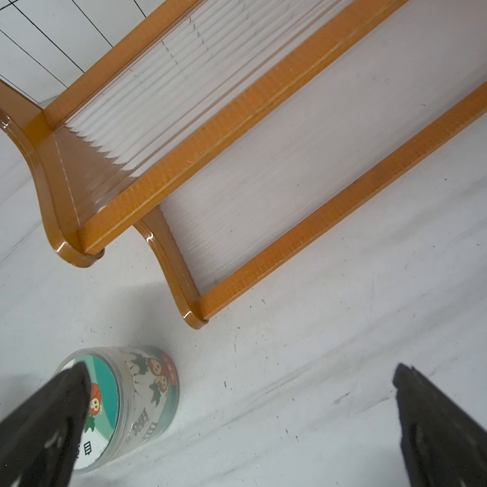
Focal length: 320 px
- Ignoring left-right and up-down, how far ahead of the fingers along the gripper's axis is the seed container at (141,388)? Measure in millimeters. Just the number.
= 113
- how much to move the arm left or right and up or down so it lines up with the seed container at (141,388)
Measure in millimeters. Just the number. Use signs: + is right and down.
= [-84, 162]
